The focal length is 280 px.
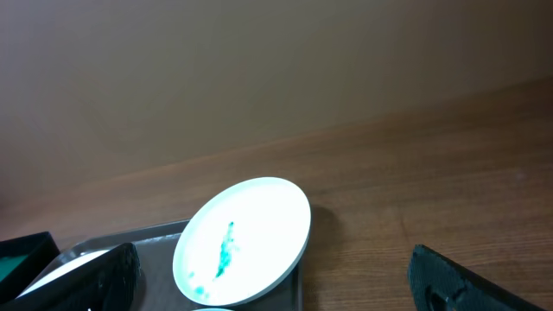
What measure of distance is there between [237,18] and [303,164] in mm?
300

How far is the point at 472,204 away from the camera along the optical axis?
0.321 meters

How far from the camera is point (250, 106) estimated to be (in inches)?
24.00

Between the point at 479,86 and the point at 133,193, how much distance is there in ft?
2.469

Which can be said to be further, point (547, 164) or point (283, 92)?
point (283, 92)

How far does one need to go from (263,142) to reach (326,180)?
23.9 centimetres

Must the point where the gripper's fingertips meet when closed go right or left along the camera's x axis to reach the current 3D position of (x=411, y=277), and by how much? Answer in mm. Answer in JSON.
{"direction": "right", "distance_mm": 47}

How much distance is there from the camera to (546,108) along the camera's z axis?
0.447m

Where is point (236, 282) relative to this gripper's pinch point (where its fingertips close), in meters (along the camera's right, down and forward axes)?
(-0.042, 0.107, 0.216)

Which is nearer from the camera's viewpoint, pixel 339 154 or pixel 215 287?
pixel 215 287

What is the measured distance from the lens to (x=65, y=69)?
23.53 inches

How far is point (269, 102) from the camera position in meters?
0.602

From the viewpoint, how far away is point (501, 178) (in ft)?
1.125

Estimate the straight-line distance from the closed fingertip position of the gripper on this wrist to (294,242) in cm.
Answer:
23.3

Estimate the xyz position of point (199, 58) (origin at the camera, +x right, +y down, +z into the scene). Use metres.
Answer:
(-0.151, -0.194, 0.566)

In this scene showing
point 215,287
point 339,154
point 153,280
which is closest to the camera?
point 215,287

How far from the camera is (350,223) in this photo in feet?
1.155

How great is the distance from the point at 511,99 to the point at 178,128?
66.7cm

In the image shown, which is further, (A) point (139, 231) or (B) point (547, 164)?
(A) point (139, 231)

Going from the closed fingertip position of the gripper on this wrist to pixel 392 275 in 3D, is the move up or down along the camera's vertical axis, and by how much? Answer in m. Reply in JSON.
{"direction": "down", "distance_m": 0.084}

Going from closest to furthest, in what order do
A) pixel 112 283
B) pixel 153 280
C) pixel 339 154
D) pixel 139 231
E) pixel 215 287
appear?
pixel 112 283 < pixel 215 287 < pixel 153 280 < pixel 139 231 < pixel 339 154

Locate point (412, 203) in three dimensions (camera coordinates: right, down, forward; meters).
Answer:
(0.174, 0.062, 0.350)

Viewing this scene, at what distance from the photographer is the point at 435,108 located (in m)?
0.555

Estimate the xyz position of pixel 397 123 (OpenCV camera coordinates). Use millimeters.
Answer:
(239, -59, 543)

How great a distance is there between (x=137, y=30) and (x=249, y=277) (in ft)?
1.670

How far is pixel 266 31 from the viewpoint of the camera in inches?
20.96

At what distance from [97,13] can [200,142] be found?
321 mm
